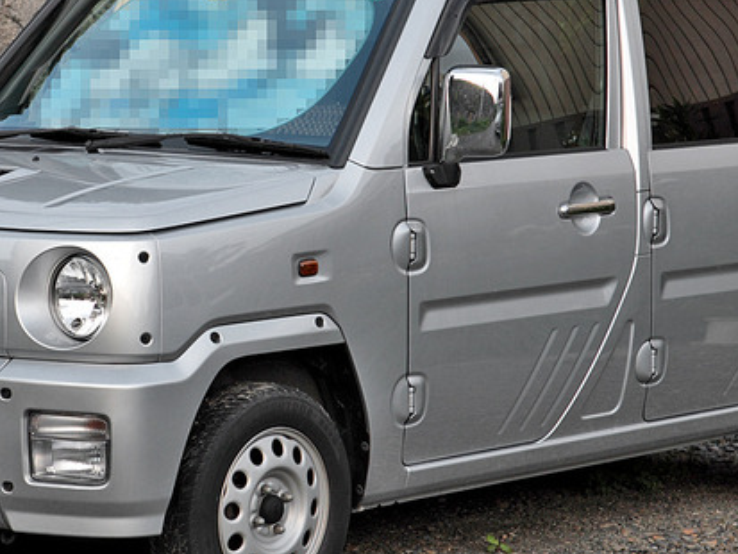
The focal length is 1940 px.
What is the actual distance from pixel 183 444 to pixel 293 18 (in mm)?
1467

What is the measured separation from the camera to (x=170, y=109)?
562 cm

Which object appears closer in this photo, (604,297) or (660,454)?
(604,297)

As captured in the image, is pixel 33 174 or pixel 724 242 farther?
pixel 724 242

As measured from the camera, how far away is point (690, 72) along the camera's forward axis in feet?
20.8

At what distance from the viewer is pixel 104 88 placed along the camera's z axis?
5.81 meters

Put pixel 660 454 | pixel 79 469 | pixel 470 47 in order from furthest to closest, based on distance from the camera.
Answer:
pixel 660 454 → pixel 470 47 → pixel 79 469

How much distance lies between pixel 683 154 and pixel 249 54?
4.91ft

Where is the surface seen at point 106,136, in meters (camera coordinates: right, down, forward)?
(-0.77, -0.41, 5.64)

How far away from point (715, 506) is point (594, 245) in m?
1.42

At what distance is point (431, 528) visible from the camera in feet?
20.9

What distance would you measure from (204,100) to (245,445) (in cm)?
114

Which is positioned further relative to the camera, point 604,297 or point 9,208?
point 604,297

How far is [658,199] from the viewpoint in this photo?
6.09 m

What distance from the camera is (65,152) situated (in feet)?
18.3

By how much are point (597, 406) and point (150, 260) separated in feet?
6.08

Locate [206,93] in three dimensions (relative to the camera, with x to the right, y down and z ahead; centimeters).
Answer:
(-47, -53, 561)

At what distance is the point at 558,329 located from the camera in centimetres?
582

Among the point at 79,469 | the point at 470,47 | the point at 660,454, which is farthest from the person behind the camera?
the point at 660,454

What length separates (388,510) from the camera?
662 centimetres

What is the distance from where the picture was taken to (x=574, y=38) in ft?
19.7

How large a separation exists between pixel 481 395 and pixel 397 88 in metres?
0.93

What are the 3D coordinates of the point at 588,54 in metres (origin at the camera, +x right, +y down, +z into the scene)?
(0.68, -0.69, 6.04)
